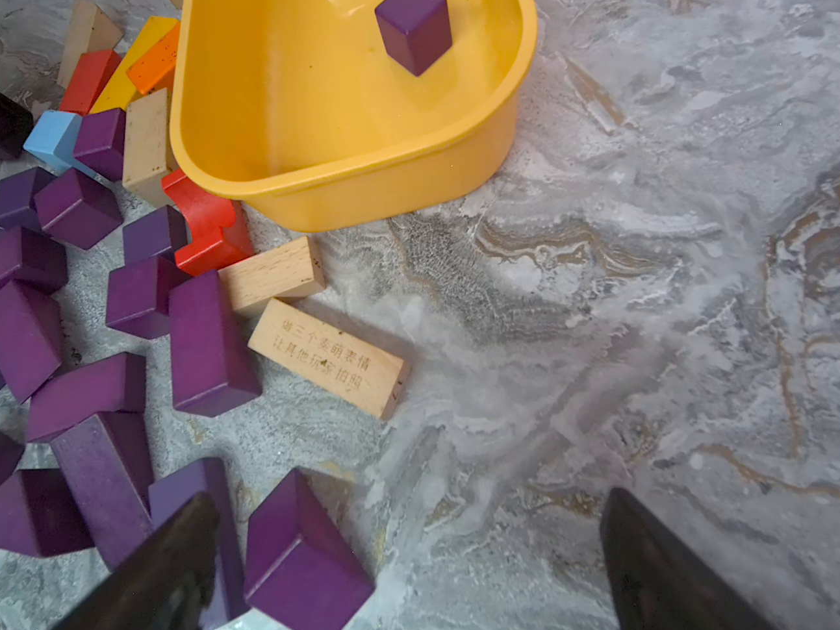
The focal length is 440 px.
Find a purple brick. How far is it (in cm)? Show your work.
Location: (305, 559)
Edges: (251, 516), (357, 611)
Size in the image = √((357 − 251)² + (611 − 516)²) = 142 px
Real size ≈ 5.6 cm
Depth = focal length × real size ÷ size in the image = 440 × 5.6 ÷ 142 = 17.4 cm
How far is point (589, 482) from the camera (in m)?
0.167
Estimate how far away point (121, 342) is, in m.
0.248
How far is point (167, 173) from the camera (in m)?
0.247
